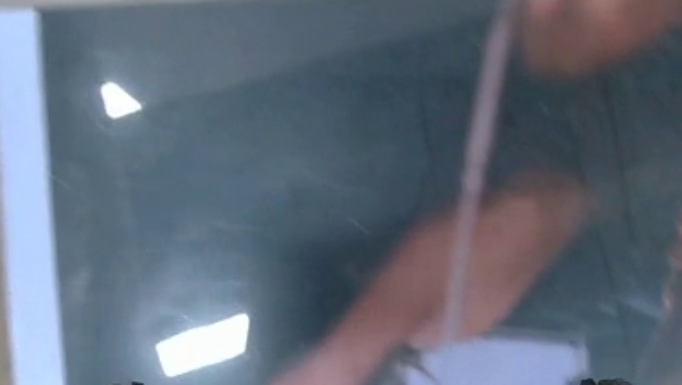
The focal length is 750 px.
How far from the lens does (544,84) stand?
256 mm

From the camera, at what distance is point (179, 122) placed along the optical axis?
0.864 feet

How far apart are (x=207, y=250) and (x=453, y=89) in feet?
0.33

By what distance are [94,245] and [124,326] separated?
3.0 centimetres

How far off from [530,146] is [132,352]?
0.15 metres

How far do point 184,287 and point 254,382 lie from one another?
4.0 cm

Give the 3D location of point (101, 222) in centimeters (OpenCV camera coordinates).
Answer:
(-8.1, 1.1, 26.2)

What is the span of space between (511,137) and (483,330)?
67 mm

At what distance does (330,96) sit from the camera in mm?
260

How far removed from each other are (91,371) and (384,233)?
111 millimetres

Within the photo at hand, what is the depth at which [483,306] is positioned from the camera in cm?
25.1

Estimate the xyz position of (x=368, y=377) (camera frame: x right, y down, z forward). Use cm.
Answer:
(1.0, 6.4, 25.2)

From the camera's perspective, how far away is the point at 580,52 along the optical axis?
0.26m

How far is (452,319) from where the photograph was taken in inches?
9.90

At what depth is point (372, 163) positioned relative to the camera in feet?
0.84

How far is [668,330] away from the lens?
24.7 centimetres

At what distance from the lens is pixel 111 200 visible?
263mm

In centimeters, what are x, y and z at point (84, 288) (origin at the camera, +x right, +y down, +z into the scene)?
(-8.7, 3.3, 26.0)
